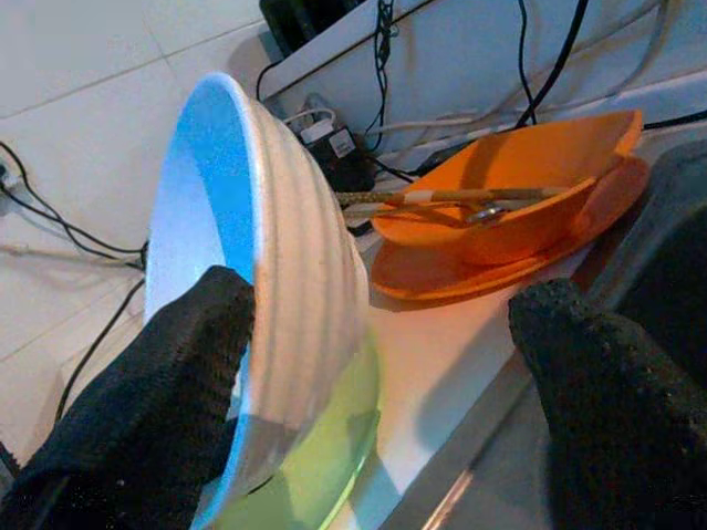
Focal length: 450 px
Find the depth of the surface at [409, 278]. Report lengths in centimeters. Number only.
35.3
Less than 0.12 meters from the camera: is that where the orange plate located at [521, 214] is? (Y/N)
N
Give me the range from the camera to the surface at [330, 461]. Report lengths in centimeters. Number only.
23.3
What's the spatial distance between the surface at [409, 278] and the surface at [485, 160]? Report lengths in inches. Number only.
5.4
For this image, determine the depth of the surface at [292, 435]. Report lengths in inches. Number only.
4.7
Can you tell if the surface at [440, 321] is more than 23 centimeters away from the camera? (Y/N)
Y
